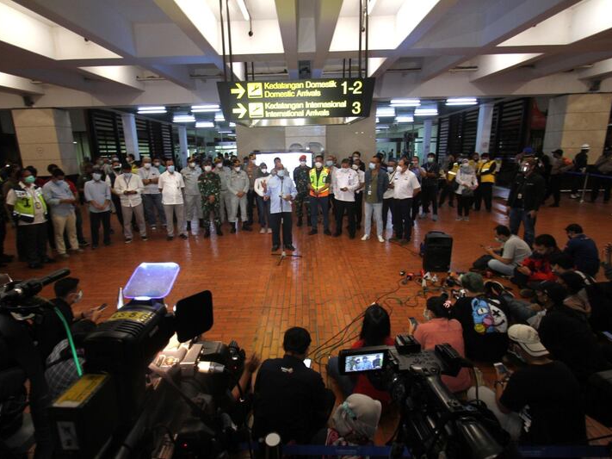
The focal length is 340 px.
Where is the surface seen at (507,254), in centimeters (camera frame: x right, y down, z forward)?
(298, 37, 514)

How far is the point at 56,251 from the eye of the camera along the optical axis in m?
6.67

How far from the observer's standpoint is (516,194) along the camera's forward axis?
658 cm

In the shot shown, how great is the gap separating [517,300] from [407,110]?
15.5 m

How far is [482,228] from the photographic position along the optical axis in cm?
827

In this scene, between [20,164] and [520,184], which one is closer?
[520,184]

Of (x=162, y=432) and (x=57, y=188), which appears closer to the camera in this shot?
(x=162, y=432)

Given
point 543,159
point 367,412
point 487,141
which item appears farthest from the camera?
point 487,141

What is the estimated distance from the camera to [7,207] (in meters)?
6.94

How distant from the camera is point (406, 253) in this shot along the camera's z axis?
665cm

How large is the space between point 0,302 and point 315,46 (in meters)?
6.36

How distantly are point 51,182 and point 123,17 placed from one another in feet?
10.8

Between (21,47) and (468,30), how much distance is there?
772cm

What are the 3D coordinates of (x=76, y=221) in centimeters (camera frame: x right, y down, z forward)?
(-493, -17, 719)

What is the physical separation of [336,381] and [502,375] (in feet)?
4.29

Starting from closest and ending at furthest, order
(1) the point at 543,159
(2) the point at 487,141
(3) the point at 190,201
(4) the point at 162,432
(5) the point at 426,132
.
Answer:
(4) the point at 162,432 → (3) the point at 190,201 → (1) the point at 543,159 → (2) the point at 487,141 → (5) the point at 426,132

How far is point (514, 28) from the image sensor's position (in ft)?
17.8

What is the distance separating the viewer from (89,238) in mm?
8109

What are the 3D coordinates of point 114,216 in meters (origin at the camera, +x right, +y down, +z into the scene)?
(-6.11, -0.41, 10.73)

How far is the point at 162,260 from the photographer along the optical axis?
6.39m

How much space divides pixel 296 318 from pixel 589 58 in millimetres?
9703

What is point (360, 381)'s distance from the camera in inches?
105

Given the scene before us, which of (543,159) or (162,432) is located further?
(543,159)
